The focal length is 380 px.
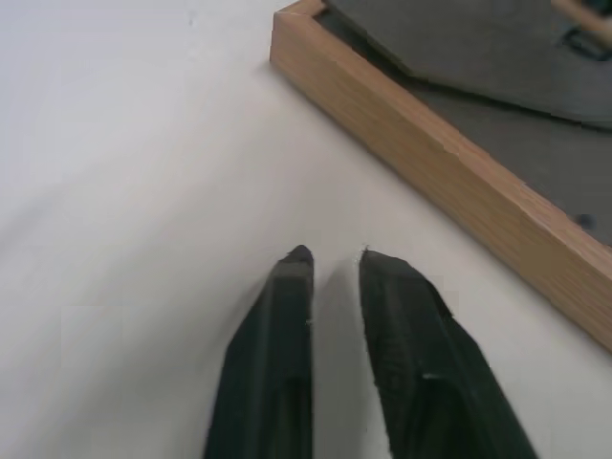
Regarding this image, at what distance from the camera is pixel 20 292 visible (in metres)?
0.093

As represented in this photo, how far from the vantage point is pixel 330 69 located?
0.120 metres

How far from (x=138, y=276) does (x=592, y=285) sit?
0.127 metres

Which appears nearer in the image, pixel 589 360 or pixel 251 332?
pixel 251 332

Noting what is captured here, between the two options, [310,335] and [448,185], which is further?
[448,185]

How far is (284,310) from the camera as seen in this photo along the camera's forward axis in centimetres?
6.9

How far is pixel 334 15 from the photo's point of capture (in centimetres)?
12.9

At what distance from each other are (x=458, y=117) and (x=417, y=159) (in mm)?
28

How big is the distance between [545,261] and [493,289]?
0.058 feet

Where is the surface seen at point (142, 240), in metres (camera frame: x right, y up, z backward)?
(-0.045, -0.003, -0.104)

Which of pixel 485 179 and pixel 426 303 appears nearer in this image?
pixel 426 303

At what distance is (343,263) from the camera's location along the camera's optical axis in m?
0.113

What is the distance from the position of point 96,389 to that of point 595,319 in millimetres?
139

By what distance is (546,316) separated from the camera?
0.400 ft

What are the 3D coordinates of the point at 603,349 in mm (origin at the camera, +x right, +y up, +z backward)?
(97, -39, -121)

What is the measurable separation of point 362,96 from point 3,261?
11.0cm

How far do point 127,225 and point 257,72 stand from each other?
0.248 ft

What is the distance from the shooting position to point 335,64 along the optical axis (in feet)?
0.387

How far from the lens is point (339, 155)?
13.2 cm

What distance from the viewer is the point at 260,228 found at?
0.113 m

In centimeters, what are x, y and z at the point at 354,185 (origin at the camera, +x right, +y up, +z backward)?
(1.6, 1.6, -12.8)
